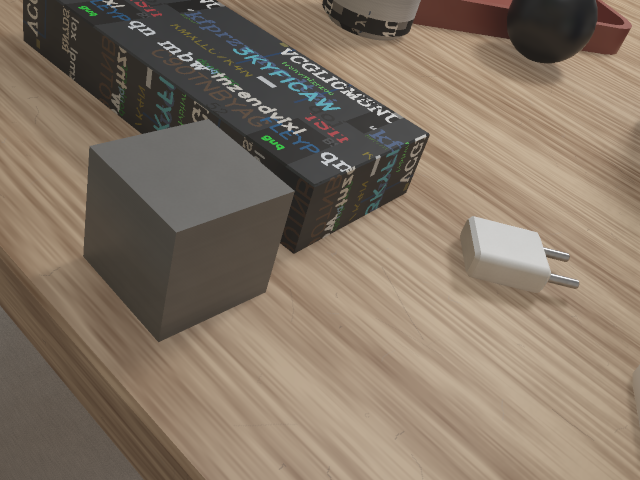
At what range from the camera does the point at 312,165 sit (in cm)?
27.3

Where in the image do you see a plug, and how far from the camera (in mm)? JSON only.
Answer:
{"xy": [509, 256], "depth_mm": 298}

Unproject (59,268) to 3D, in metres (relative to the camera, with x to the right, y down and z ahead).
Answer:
(-0.093, 0.010, 0.245)

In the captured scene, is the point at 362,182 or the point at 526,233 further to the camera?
the point at 526,233

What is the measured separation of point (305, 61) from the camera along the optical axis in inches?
13.67

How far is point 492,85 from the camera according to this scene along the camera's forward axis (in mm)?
484

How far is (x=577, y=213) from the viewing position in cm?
37.3

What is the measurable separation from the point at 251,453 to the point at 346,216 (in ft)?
0.412

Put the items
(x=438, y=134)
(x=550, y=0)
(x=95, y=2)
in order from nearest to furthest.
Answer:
(x=95, y=2) < (x=438, y=134) < (x=550, y=0)

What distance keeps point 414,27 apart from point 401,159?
0.260 meters

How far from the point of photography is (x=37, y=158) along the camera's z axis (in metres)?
0.290

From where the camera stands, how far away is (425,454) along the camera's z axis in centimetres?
22.4

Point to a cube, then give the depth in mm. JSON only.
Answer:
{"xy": [182, 224], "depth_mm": 205}

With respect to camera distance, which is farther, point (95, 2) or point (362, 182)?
point (95, 2)

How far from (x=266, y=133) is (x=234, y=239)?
0.073 m

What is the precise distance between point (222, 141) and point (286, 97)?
0.075m

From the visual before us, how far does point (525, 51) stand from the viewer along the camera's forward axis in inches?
20.73

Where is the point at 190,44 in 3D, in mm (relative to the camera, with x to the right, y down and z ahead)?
(-62, -94, 328)

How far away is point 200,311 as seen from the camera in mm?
238
